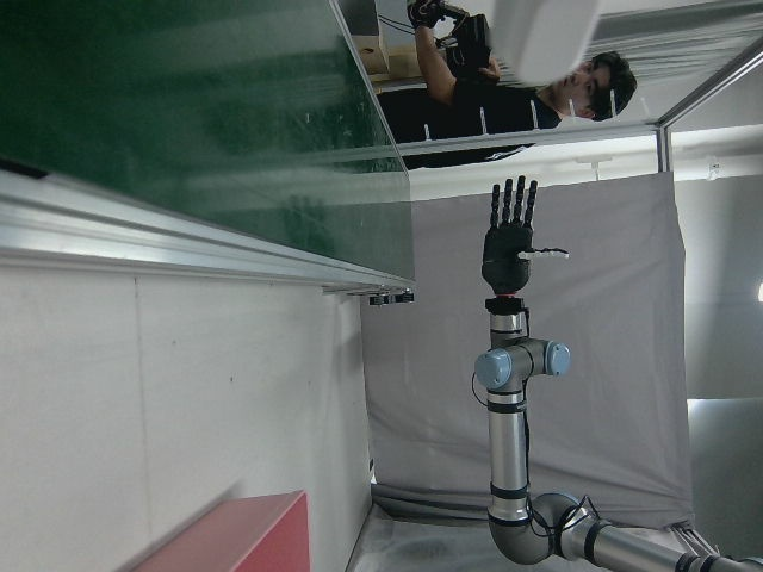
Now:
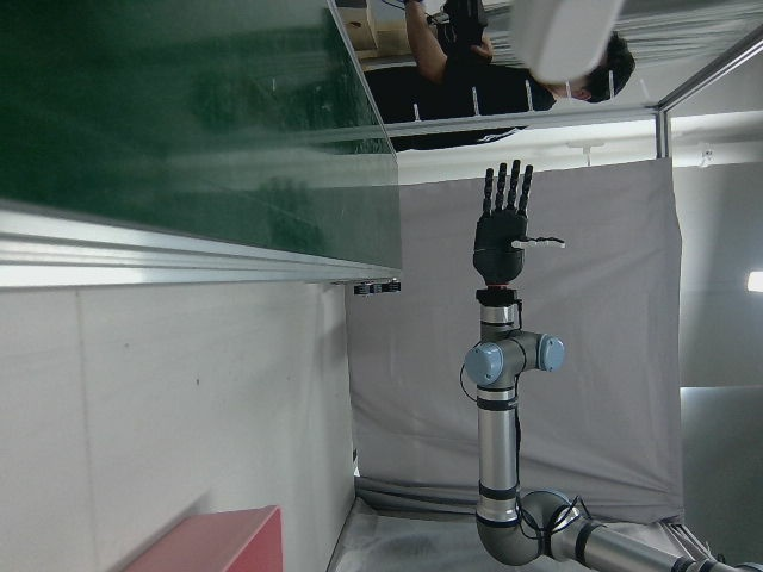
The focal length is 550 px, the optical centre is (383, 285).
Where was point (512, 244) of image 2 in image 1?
[518, 255]
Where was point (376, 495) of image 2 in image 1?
[392, 501]
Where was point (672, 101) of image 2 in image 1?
[672, 117]
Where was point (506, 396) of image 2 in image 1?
[514, 399]
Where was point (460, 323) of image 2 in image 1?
[471, 333]
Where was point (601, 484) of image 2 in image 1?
[611, 489]
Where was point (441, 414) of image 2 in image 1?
[454, 421]
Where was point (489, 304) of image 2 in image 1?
[498, 313]
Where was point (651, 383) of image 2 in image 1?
[658, 389]
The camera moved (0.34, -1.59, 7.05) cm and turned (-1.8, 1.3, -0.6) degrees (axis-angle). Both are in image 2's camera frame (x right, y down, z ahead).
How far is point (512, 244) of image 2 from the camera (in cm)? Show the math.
Same point in image 1: (518, 255)
Lens distortion: small
Corrected for the turn = (518, 255) rotated by (1.8, -1.3, 0.6) degrees = (506, 239)
Disparity in x = 506 - 512 = -6 px, too small to triangulate
Estimated depth ≈ 119.5 cm
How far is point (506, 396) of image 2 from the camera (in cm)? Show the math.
Same point in image 1: (514, 399)
Lens distortion: small
Corrected for the turn = (514, 399) rotated by (1.8, -1.3, 0.6) degrees = (499, 382)
Disparity in y = 382 - 396 = -14 px
Pixels from centre = 382 - 285 = 97 px
Depth = (focal length · move down - pixels from centre · move ahead) / disparity = (550 · (-1.59) - 97 · 7.05) / (-14) = (-874.5 - 683.85) / (-14) = -1558.35 / (-14) = 111.3 cm
